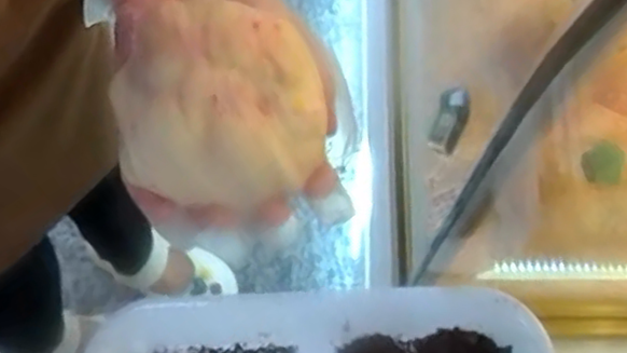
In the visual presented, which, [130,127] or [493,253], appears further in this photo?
[493,253]

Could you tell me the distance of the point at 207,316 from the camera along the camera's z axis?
479 mm

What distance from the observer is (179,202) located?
322 mm

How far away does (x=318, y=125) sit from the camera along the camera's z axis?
1.081 feet

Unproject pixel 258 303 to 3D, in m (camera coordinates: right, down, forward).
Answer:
(-0.036, 0.081, 0.480)

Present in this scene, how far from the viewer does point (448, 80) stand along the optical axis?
2.417ft

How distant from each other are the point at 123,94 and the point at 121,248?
0.838 meters

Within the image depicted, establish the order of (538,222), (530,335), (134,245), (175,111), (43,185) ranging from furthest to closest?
(134,245) > (43,185) > (538,222) > (530,335) > (175,111)

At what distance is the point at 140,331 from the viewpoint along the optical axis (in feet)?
1.563

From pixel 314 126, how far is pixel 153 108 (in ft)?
0.228

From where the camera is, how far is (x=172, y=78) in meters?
0.307

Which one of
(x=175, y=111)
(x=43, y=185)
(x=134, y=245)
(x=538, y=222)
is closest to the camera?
(x=175, y=111)

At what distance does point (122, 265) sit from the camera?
1123mm

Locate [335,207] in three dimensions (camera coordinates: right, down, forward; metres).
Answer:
(0.009, 0.013, 0.321)

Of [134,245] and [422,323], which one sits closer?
[422,323]

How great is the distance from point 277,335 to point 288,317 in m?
0.013

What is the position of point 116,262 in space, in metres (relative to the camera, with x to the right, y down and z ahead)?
(-0.294, 0.129, 1.124)

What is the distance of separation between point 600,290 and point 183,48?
46.5 centimetres

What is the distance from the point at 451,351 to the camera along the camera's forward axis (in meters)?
0.465

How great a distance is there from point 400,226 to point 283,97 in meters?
0.340

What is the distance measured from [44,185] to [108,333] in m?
0.223

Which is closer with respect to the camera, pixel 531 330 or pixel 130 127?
pixel 130 127

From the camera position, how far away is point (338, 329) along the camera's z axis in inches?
18.62
